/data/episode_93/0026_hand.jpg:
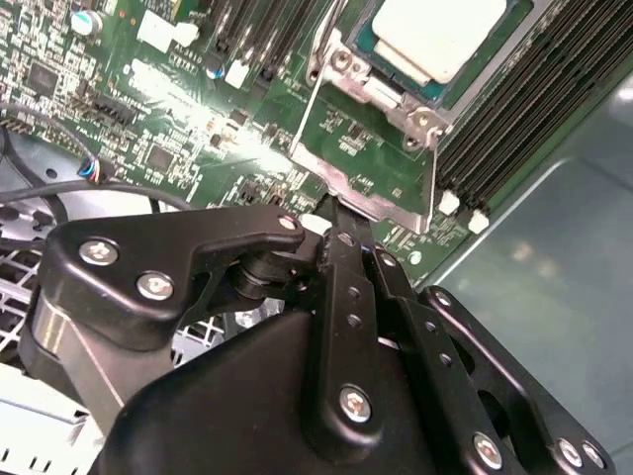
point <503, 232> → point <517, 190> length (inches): 1
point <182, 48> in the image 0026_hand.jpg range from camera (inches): 7
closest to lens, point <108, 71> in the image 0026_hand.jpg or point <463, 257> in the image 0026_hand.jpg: point <108, 71> in the image 0026_hand.jpg
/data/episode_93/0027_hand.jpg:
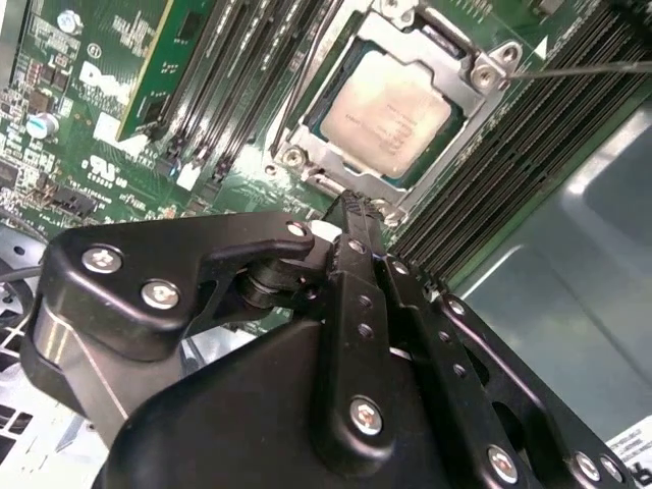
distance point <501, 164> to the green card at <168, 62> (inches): 6
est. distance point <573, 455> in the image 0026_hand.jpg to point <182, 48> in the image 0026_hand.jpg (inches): 7
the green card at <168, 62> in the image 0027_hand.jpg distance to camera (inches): 6
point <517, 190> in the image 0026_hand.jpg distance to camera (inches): 8
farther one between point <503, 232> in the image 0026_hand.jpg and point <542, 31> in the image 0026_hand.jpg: point <503, 232> in the image 0026_hand.jpg
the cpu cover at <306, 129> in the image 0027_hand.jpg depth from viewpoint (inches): 7
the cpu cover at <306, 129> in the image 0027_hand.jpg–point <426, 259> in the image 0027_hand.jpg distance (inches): 4
